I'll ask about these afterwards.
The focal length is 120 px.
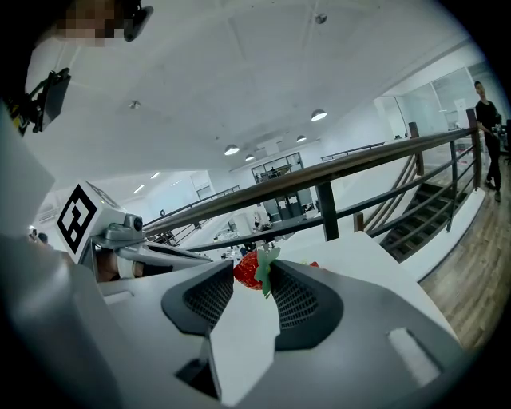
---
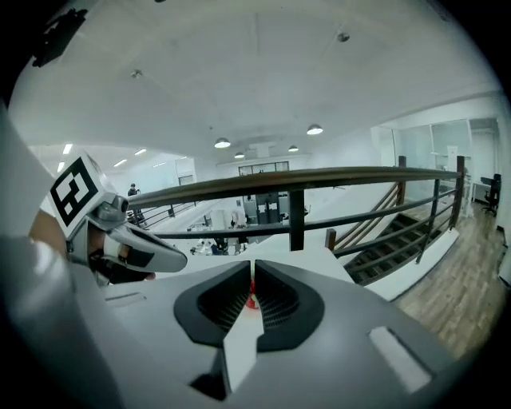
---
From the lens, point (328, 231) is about 207.2 cm away.
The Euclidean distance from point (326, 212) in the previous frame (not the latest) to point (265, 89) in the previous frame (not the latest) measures 406.7 cm.
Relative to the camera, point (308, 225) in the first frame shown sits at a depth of 49.0 cm.
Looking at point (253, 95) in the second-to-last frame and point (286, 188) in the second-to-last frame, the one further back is point (253, 95) in the second-to-last frame.
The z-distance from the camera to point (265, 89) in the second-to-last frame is 277.7 cm.
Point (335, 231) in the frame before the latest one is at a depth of 47.2 cm.
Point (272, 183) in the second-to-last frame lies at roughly 45.9 cm from the camera.
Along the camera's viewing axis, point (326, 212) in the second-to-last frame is 46.1 cm out.
